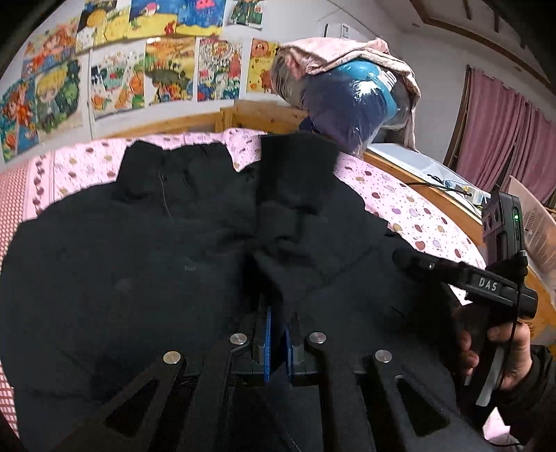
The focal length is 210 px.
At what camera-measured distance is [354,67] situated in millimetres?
424

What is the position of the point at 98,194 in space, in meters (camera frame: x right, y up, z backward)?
(-0.261, 0.070, -0.236)

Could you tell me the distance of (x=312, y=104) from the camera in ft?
1.81

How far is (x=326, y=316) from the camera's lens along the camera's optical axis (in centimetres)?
18.5

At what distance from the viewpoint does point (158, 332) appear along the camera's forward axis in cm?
14.8

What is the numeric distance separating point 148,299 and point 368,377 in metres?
0.19

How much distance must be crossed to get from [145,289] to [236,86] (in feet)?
3.90

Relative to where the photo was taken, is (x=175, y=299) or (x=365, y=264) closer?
(x=175, y=299)

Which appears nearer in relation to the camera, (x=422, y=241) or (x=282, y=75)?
(x=422, y=241)

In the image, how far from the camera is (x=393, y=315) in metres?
0.19

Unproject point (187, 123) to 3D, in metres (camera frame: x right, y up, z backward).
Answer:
(-0.419, 0.575, -0.876)

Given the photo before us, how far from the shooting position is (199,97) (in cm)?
87.2

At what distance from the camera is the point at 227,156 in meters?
0.41

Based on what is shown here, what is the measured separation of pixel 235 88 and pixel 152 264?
115.5 centimetres

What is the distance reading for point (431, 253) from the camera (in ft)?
0.95

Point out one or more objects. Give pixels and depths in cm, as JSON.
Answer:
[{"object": "large black garment", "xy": [156, 261], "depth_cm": 20.4}]

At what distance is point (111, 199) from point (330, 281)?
31.5 cm

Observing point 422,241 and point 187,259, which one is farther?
point 422,241
